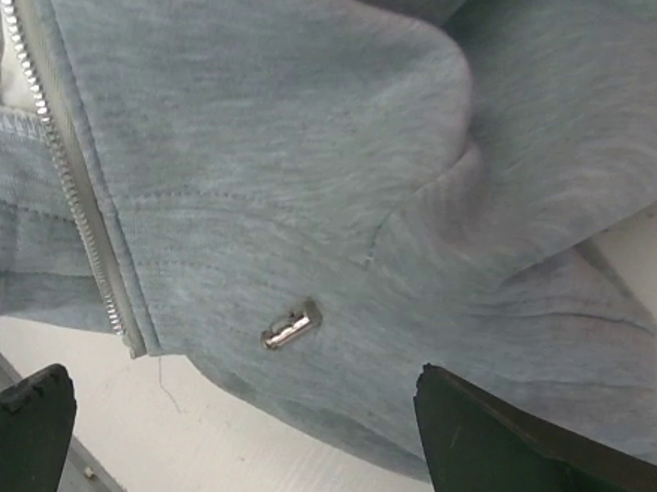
Which horizontal direction in the camera image points from the grey fleece seen at [389, 133] toward the pale zipper teeth seen at [57, 148]: left or right?
(A) left
(B) right
A

In the camera's image, would moving the pale zipper teeth seen at [57, 148] straight to the left head it toward the grey fleece seen at [389, 133]?
(A) no
(B) yes
A

